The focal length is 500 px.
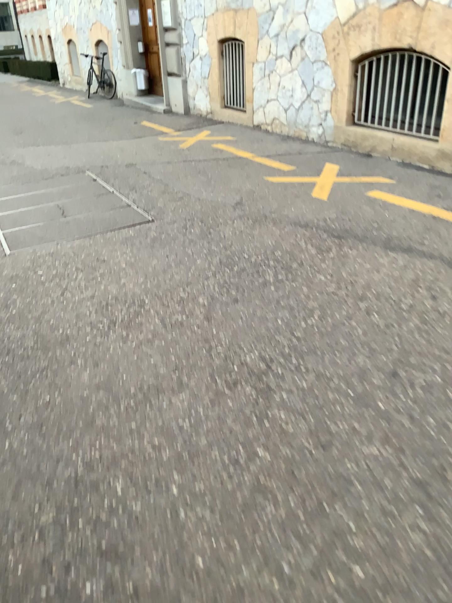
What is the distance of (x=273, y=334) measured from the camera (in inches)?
95.7

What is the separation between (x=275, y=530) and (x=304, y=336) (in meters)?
1.06

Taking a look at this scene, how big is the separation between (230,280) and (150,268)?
0.58 m

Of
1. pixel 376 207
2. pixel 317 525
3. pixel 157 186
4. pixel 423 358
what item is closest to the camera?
pixel 317 525

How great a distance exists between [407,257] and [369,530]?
1.98 m

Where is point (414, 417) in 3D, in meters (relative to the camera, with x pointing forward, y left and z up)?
(1.86, -0.71, -0.46)

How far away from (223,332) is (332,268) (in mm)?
898

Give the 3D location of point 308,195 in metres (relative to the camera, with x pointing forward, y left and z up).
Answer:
(4.34, -0.73, 0.87)

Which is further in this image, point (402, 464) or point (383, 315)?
point (383, 315)

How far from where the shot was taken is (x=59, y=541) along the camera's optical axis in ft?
4.99

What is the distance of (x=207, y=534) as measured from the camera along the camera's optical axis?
1.49 metres

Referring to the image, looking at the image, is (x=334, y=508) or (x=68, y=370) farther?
(x=68, y=370)

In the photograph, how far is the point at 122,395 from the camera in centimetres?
212

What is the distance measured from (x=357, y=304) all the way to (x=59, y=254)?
219 centimetres

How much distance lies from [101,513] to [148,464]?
0.23 m

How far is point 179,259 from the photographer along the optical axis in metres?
3.33

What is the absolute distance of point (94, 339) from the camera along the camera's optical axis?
2533mm

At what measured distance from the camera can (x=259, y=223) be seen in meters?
3.80

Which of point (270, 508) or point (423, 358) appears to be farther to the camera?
point (423, 358)

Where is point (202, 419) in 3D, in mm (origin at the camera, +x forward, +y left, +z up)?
(1947, 88, -486)

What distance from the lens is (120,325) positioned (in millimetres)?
2635

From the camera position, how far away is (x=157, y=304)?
280 centimetres

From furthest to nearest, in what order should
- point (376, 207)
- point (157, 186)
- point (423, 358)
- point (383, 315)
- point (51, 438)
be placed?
point (157, 186), point (376, 207), point (383, 315), point (423, 358), point (51, 438)
